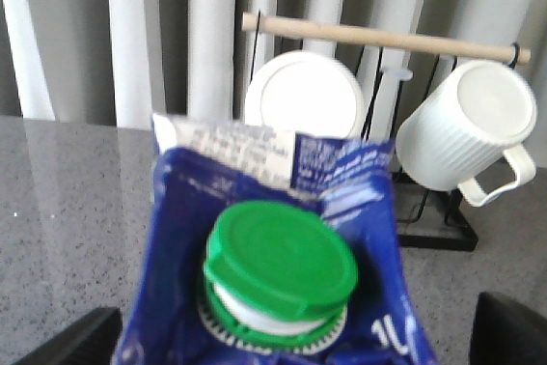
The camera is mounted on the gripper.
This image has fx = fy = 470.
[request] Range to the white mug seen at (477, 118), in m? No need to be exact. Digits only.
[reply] 0.36
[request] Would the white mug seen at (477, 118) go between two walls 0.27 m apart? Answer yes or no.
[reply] Yes
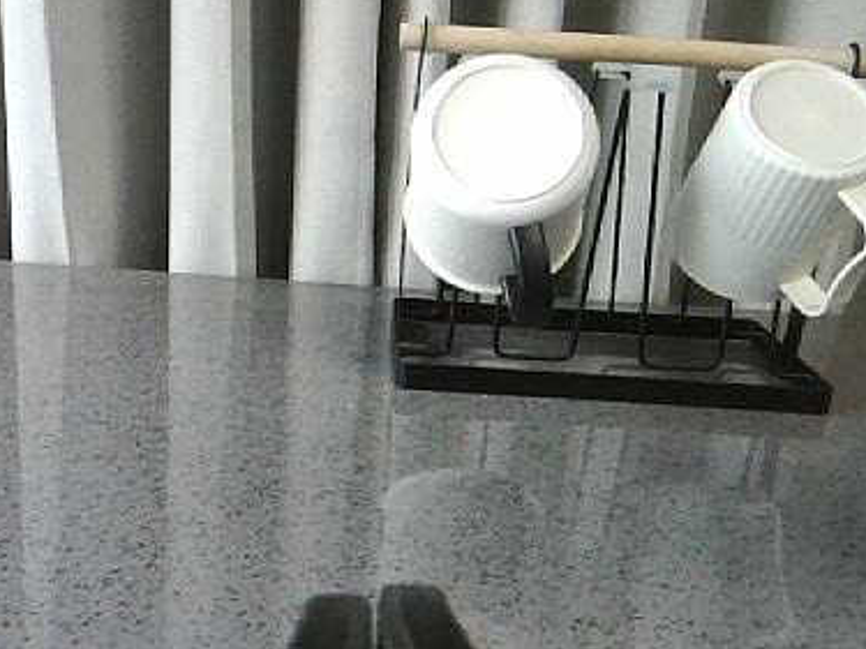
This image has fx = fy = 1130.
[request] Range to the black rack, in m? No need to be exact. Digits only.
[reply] 0.65
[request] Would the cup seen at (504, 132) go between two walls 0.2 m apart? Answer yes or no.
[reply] Yes
